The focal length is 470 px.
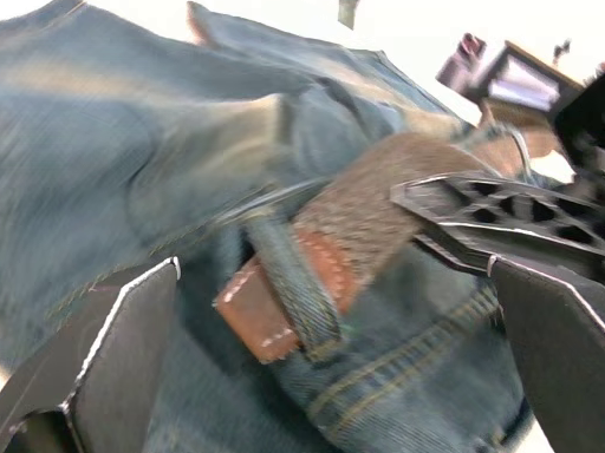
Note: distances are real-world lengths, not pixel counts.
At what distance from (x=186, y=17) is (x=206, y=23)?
3.1cm

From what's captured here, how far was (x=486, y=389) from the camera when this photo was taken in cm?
17.8

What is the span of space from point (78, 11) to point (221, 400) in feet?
0.962

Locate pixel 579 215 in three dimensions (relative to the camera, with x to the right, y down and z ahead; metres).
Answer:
(0.090, -0.004, 0.152)

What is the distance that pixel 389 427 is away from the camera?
0.459ft

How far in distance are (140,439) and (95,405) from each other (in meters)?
0.018

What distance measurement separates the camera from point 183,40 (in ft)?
1.244

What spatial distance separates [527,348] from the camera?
0.088m

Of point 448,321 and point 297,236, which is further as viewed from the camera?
point 448,321

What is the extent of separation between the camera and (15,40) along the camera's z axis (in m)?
0.256

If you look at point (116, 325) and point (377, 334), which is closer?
point (116, 325)

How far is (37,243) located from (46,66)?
141 mm

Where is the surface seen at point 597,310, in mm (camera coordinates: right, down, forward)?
(45, 13, 71)

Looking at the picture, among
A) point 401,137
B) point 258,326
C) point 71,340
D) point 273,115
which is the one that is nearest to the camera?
point 71,340

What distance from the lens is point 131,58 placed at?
0.291 metres

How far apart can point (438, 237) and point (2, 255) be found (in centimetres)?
13.6

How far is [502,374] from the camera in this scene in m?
0.187

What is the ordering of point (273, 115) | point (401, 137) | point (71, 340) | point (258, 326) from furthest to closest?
point (273, 115), point (401, 137), point (258, 326), point (71, 340)

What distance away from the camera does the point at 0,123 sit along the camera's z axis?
0.614 feet

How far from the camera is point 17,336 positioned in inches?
4.95

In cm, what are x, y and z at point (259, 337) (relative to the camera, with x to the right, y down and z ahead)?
(-1.3, 3.2, 13.5)

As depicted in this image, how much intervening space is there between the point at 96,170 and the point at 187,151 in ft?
0.154
